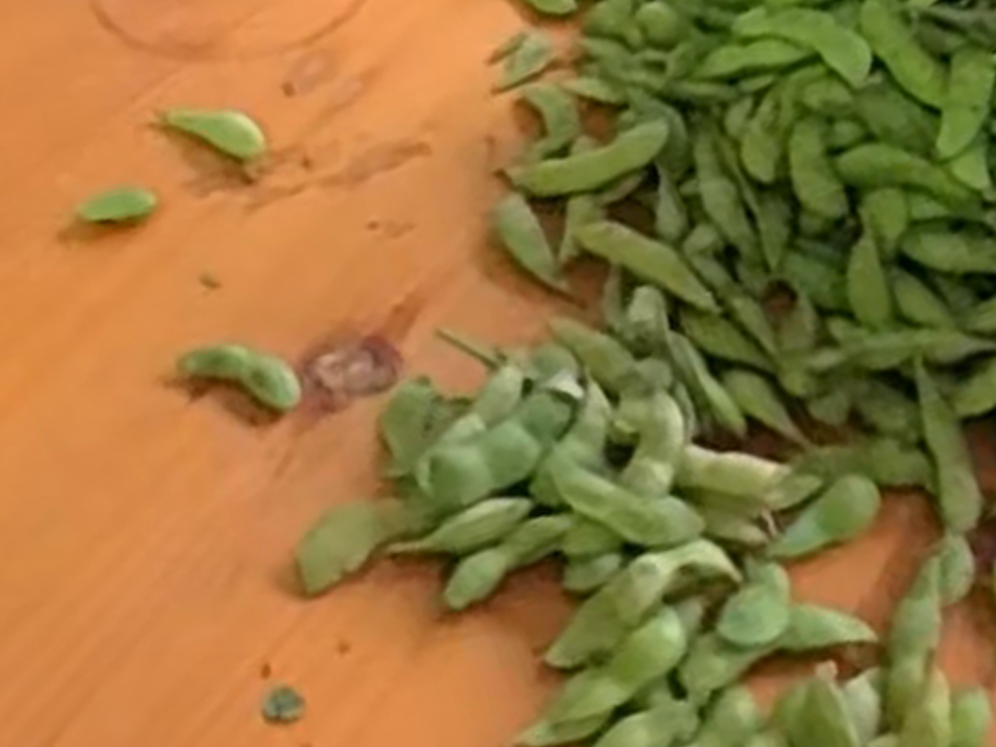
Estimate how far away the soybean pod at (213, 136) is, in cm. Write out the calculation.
Edge pixels: (167, 111), (264, 155)
Real size ≈ 3.4 cm
Apparent size = √((264 - 167)² + (155 - 111)²) = 107 px
Focal length ≈ 1580 px
Depth = focal length · real size / apparent size = 1580 · 3.4 / 107 = 50.2 cm
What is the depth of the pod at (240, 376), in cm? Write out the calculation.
Edge pixels: (182, 355), (301, 397)
Real size ≈ 3.4 cm
Apparent size = √((301 - 182)² + (397 - 355)²) = 126 px
Depth = focal length · real size / apparent size = 1580 · 3.4 / 126 = 42.6 cm
